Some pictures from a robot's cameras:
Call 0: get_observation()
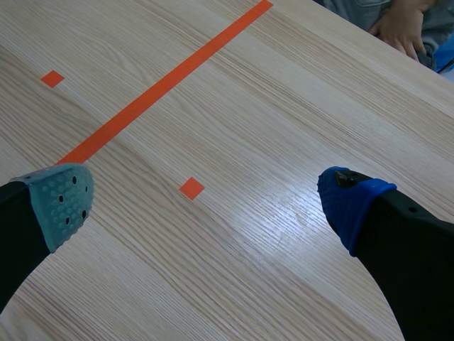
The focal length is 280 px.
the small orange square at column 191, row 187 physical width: 0.8 inches
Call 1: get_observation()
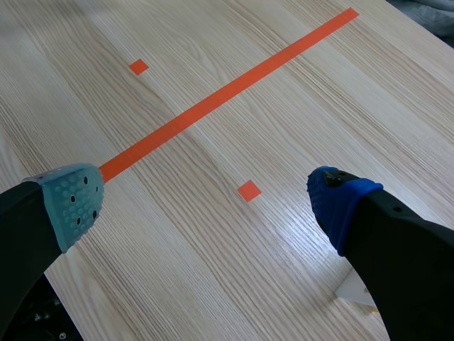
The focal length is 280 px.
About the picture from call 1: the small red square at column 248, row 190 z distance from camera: 12.2 inches
